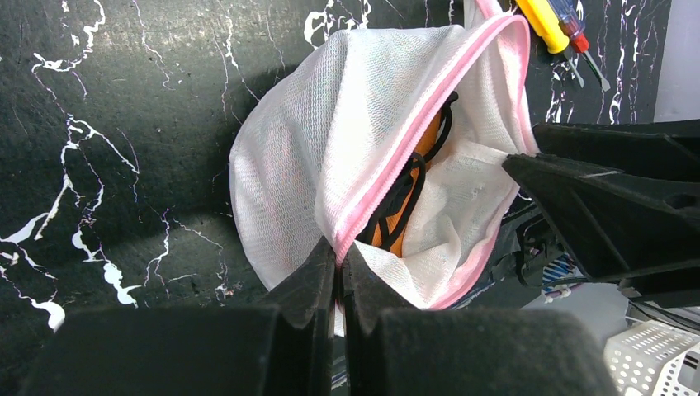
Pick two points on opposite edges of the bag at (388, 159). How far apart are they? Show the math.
Actual size: about 16.9 cm
Edges: (230, 170), (536, 149)
Apparent size = sqrt((536 - 230)^2 + (170 - 149)^2) = 307 px
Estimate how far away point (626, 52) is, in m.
0.439
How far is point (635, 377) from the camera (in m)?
0.590
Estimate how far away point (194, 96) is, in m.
0.204
